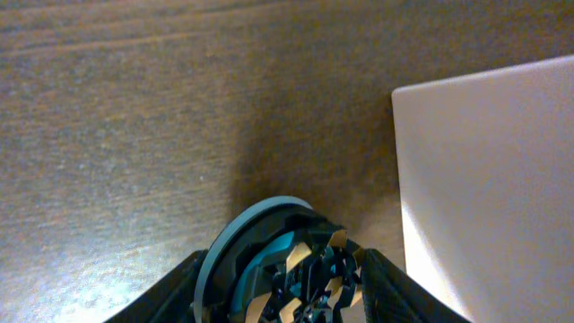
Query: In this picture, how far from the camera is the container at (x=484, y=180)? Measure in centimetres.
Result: About 7.2 cm
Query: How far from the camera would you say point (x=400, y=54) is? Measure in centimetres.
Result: About 11.2 cm
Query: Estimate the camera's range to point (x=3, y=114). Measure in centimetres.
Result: About 9.7 cm
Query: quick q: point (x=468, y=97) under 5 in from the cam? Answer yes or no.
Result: Yes
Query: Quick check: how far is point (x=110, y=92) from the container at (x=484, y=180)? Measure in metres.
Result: About 0.118 m
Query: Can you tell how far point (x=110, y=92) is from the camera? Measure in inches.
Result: About 4.0 in
